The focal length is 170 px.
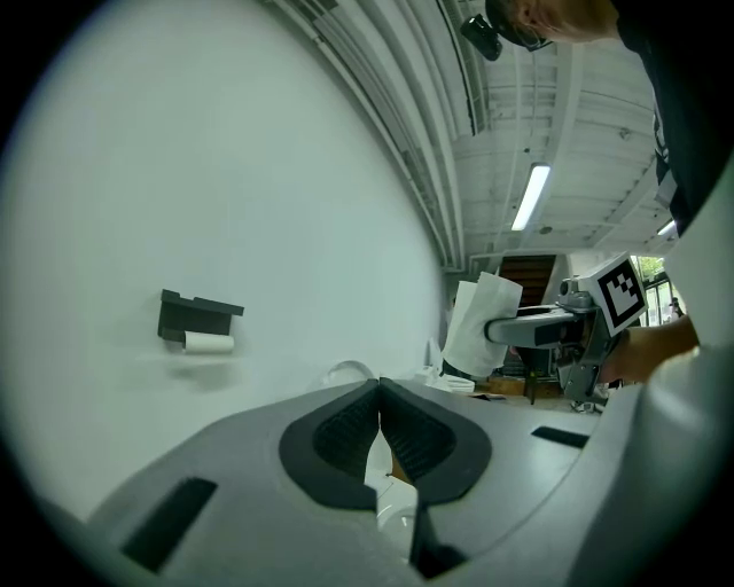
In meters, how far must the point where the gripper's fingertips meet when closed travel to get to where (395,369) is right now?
1.366

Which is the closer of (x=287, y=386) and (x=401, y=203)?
(x=287, y=386)

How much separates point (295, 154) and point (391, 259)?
93.9 centimetres

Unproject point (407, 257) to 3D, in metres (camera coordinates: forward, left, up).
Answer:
(1.652, -0.354, 0.350)

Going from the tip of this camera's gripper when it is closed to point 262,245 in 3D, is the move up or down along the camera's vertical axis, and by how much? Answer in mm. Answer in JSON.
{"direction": "up", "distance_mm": 194}

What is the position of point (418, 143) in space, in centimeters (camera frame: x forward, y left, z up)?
(121.1, -40.8, 131.1)

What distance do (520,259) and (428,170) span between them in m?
3.287

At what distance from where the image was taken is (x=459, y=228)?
226.3 cm

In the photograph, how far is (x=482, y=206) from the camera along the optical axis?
7.087 feet

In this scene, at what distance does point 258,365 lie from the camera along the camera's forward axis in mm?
436

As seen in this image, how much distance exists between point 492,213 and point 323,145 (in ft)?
8.782

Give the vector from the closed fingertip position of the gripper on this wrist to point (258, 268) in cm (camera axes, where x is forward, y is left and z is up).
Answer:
(34.0, 33.7, 12.4)

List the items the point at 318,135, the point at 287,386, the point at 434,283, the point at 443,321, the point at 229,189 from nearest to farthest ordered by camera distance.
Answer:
1. the point at 229,189
2. the point at 287,386
3. the point at 318,135
4. the point at 434,283
5. the point at 443,321

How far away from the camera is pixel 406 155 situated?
137.6cm

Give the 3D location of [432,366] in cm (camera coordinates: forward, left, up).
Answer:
(220.2, -84.4, -101.0)

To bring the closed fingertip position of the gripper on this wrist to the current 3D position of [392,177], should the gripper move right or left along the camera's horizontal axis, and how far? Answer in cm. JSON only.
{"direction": "right", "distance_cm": 18.4}

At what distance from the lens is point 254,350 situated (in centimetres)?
42.9

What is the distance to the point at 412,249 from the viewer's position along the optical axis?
1.797 m

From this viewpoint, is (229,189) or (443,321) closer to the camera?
(229,189)

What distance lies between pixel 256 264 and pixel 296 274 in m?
0.148

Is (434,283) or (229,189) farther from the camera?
(434,283)

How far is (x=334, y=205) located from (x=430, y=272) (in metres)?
2.182

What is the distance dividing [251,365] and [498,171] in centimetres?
272.3

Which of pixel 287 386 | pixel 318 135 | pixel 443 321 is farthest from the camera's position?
pixel 443 321

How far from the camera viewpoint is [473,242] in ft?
10.163

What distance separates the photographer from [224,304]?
302 mm

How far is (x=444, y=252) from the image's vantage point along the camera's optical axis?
3022 mm
